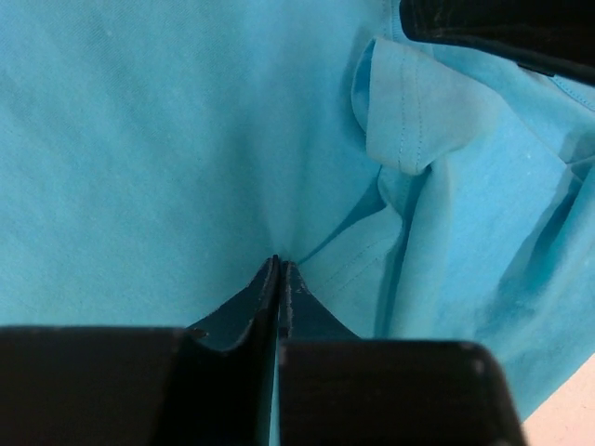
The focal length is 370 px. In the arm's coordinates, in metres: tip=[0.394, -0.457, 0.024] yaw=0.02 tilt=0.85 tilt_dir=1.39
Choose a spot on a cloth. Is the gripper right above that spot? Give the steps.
Cloth: pixel (187, 141)
Where the gripper would land: (280, 267)
Gap right in the image ≈ -0.037 m
Gap up in the image ≈ 0.050 m
Image right, in the arm's axes = (cos(yaw), sin(yaw)) = (cos(0.02), sin(0.02)) = (1.000, 0.020)
Image up, in the arm's axes = (-sin(yaw), cos(yaw)) = (-0.020, 1.000)
Move = gap right · image right + gap up · image up = -0.037 · (1.000, 0.020) + 0.050 · (-0.020, 1.000) = (-0.038, 0.049) m
Target = tip + move = (0.394, -0.457) + (-0.038, 0.049) = (0.356, -0.408) m
Length of the move = √((-0.038)² + 0.049²) = 0.062 m
Lined up (within 0.02 m)? 0.062 ≥ 0.02, so no
